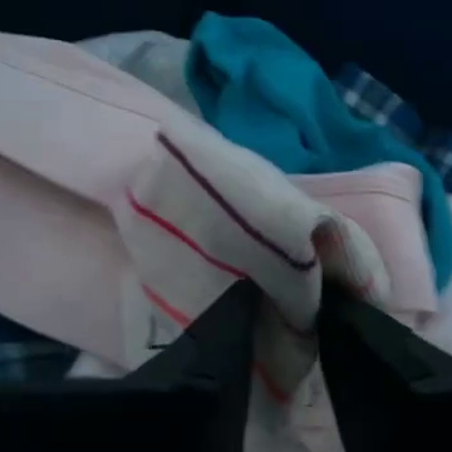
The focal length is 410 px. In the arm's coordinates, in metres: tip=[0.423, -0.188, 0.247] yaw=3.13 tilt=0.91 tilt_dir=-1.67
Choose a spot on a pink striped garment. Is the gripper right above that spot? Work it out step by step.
Pink striped garment: pixel (206, 214)
Going straight down, the gripper lands at: (283, 296)
Error right in the image ≈ -0.022 m
Error up in the image ≈ 0.014 m
Image right, in the arm's axes = (cos(yaw), sin(yaw)) = (cos(3.13), sin(3.13)) = (-1.000, 0.012)
Image up, in the arm's axes = (-sin(yaw), cos(yaw)) = (-0.012, -1.000)
Move = error right * image right + error up * image up = -0.022 * (-1.000, 0.012) + 0.014 * (-0.012, -1.000) = (0.022, -0.014) m
Goal = tip + move = (0.423, -0.188) + (0.022, -0.014) = (0.445, -0.202) m
Length of the move = sqrt(0.022^2 + (-0.014)^2) = 0.026 m
Lined up (within 0.02 m)? 0.026 >= 0.02, so no
